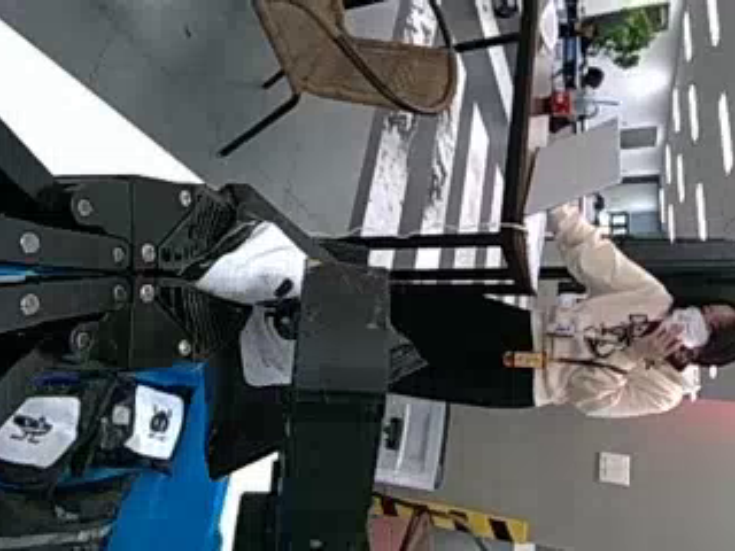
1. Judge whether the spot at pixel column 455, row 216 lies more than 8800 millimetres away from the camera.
no
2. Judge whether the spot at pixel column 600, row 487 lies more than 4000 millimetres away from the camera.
no
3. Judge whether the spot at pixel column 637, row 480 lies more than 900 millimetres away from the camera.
yes
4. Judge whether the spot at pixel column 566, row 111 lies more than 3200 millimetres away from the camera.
no
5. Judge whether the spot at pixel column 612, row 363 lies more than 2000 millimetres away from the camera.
no
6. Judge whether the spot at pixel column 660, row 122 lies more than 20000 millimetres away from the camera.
no
